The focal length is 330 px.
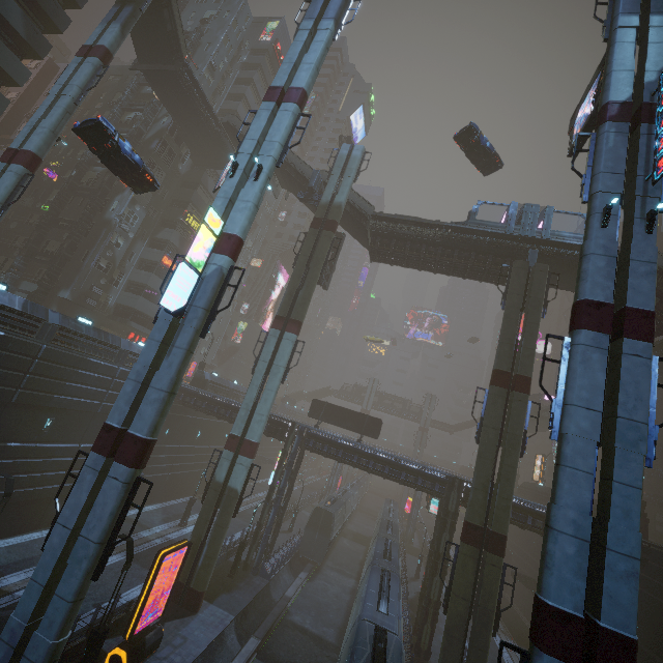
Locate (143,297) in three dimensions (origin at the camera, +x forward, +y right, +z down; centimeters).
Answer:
(3797, -2154, -386)

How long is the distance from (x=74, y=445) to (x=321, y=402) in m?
21.0

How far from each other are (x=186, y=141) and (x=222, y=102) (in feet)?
37.7

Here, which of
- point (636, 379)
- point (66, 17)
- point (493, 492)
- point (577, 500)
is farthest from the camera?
point (66, 17)

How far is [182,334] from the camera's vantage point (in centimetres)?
1355

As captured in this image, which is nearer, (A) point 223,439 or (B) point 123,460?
(B) point 123,460

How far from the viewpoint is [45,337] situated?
20531 mm

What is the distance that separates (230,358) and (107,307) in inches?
1093

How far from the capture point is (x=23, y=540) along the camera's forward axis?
21312 millimetres

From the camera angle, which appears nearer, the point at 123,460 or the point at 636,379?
the point at 636,379

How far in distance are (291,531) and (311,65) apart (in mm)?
43024

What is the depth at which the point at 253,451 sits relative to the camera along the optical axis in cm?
2223

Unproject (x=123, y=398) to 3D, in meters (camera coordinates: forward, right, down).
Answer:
(13.02, -8.16, 2.63)

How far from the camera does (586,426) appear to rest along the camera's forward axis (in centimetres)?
987

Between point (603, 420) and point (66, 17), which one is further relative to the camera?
point (66, 17)

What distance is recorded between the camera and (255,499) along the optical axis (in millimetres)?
46719

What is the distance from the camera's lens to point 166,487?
115 feet

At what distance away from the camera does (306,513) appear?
1909 inches

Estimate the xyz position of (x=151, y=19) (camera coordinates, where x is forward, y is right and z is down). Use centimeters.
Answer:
(2845, -1543, -2681)

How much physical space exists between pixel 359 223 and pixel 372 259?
3438mm

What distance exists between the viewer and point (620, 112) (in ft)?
43.1

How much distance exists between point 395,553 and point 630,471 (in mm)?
25608

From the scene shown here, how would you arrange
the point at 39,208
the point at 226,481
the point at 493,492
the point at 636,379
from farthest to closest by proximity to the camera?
the point at 39,208 → the point at 226,481 → the point at 493,492 → the point at 636,379
